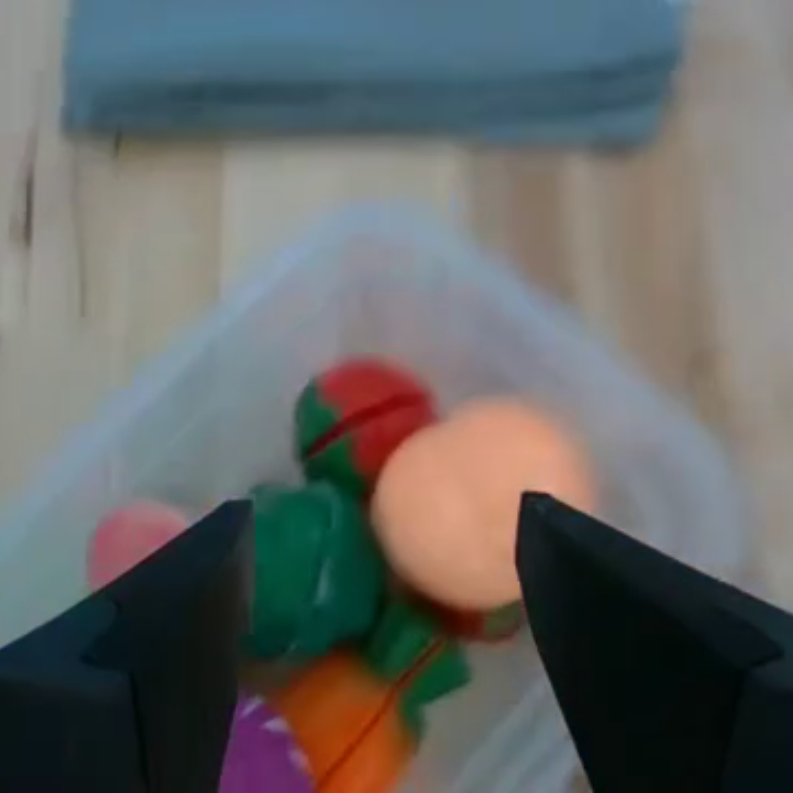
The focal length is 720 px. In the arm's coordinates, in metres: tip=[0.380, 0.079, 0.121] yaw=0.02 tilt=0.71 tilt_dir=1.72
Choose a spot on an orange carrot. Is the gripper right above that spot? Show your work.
Orange carrot: at (335, 728)
Spot straight below the gripper: (392, 583)
Gap right in the picture ≈ -0.015 m
Gap up in the picture ≈ -0.035 m
Picture right, in the arm's axes = (cos(yaw), sin(yaw)) = (cos(0.02), sin(0.02)) = (1.000, 0.020)
Picture up, in the arm's axes = (-sin(yaw), cos(yaw)) = (-0.020, 1.000)
Move = gap right × picture right + gap up × picture up = -0.015 × (1.000, 0.020) + (-0.035) × (-0.020, 1.000) = (-0.014, -0.035) m
Target = tip + move = (0.380, 0.079) + (-0.014, -0.035) = (0.366, 0.044) m
Length of the move = √((-0.014)² + (-0.035)²) = 0.038 m
Lined up (within 0.02 m)? 0.038 ≥ 0.02, so no
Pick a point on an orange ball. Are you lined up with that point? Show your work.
Orange ball: at (461, 505)
Spot straight below the gripper: (392, 583)
Gap right in the picture ≈ 0.017 m
Gap up in the picture ≈ 0.015 m
Picture right, in the arm's axes = (cos(yaw), sin(yaw)) = (cos(0.02), sin(0.02)) = (1.000, 0.020)
Picture up, in the arm's axes = (-sin(yaw), cos(yaw)) = (-0.020, 1.000)
Move = gap right × picture right + gap up × picture up = 0.017 × (1.000, 0.020) + 0.015 × (-0.020, 1.000) = (0.017, 0.015) m
Target = tip + move = (0.380, 0.079) + (0.017, 0.015) = (0.397, 0.094) m
Length of the move = √(0.017² + 0.015²) = 0.023 m
Lined up (within 0.02 m)? 0.023 ≥ 0.02, so no
